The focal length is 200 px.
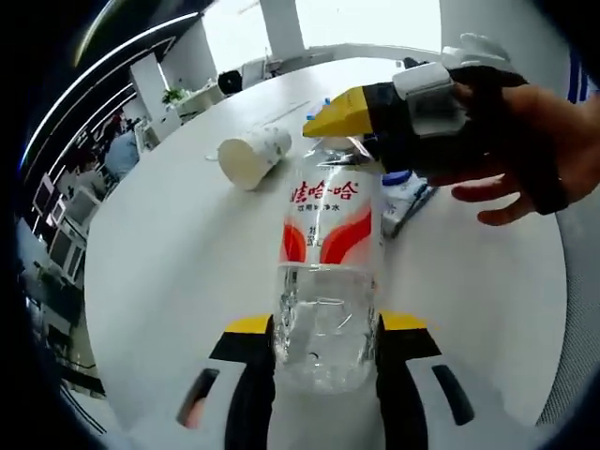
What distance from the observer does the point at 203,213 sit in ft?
0.74

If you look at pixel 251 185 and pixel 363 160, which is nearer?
pixel 363 160

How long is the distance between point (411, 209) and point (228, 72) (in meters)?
2.50

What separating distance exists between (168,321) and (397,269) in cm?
22.7

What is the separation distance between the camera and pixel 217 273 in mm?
171

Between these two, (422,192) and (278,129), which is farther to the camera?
(278,129)

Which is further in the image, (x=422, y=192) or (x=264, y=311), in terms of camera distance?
(x=422, y=192)

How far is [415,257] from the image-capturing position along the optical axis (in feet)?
0.50

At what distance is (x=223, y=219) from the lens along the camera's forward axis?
0.696 feet

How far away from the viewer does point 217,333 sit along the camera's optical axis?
0.14m

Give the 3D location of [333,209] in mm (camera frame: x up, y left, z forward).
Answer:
(11, -7, 100)

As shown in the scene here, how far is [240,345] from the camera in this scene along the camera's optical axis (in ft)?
0.24

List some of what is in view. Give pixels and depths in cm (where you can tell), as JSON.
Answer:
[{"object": "desk", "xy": [169, 262], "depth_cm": 18.7}, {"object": "paper cup", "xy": [254, 156], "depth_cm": 19.0}, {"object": "water bottle", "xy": [327, 272]}]

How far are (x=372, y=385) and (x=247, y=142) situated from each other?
0.786 feet

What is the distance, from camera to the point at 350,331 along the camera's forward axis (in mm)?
80

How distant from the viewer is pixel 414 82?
0.225 ft

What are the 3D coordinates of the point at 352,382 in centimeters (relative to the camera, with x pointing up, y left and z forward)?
(-7.7, -1.7, 7.8)

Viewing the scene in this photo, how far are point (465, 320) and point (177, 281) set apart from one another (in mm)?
275
